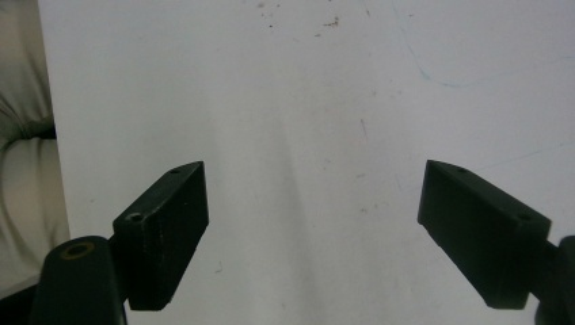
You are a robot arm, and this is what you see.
i need the depth for the spot located at <305, 136>
Report lengths in inches. Approximately 9.3in
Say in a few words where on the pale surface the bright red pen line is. The pen line is blue, at upper right.
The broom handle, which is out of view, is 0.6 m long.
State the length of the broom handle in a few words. 0.6 m
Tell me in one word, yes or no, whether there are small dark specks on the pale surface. Yes
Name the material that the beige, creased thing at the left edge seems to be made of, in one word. Fabric
Tell me how far into the scene the spot at <164, 91> sits, measured from the camera. Report lengths in inches. Approximately 9.3in
